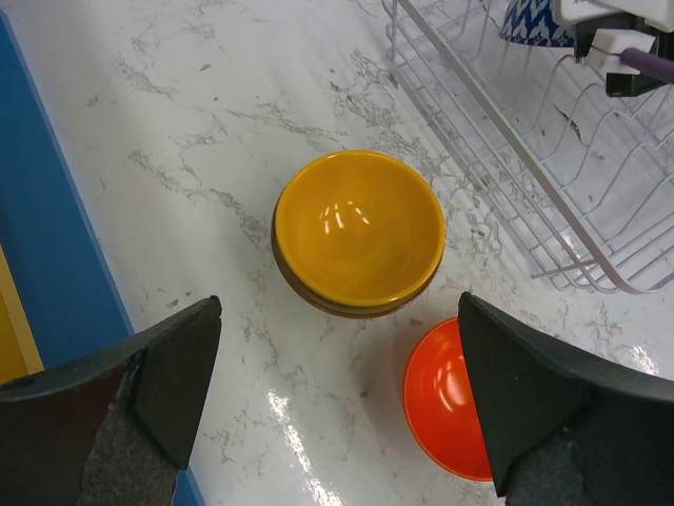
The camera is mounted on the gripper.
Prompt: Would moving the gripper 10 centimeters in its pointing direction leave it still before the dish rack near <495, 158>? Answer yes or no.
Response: Yes.

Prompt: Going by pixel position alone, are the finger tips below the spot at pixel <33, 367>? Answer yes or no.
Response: No.

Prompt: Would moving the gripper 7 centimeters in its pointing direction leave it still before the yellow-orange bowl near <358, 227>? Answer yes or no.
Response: Yes.

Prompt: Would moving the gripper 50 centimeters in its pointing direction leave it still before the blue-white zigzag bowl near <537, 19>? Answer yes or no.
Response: No.

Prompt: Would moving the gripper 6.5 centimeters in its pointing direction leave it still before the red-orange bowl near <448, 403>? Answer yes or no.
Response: No.

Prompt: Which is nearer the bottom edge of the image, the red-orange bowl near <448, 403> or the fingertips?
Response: The red-orange bowl near <448, 403>.

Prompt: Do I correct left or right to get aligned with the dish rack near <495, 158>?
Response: Right.

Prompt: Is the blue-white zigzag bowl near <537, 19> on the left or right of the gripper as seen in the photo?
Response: Right.

